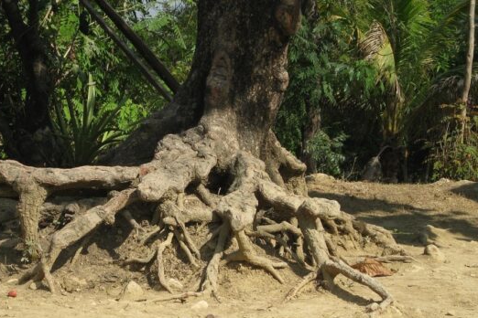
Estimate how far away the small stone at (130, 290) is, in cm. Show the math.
Endpoints: (121, 291), (144, 291)
Real span ≈ 13.1 cm
Apparent span = 144 - 121 = 23 px
Focal length ≈ 840 px
Distance from the camera = focal length * real span / apparent span = 840 * 13.1 / 23 = 478.4 cm
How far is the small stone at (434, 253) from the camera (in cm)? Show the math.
Endpoints: (424, 247), (445, 258)
Real span ≈ 18.3 cm
Apparent span = sqrt((445 - 424)^2 + (258 - 247)^2) = 24 px
Distance from the camera = focal length * real span / apparent span = 840 * 18.3 / 24 = 640.5 cm
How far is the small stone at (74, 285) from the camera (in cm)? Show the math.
Endpoints: (60, 284), (87, 284)
Real span ≈ 16.3 cm
Apparent span = 87 - 60 = 27 px
Distance from the camera = focal length * real span / apparent span = 840 * 16.3 / 27 = 507.1 cm
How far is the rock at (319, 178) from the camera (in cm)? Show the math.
Endpoints: (305, 178), (335, 178)
Real span ≈ 37.2 cm
Apparent span = 335 - 305 = 30 px
Distance from the camera = focal length * real span / apparent span = 840 * 37.2 / 30 = 1041.6 cm
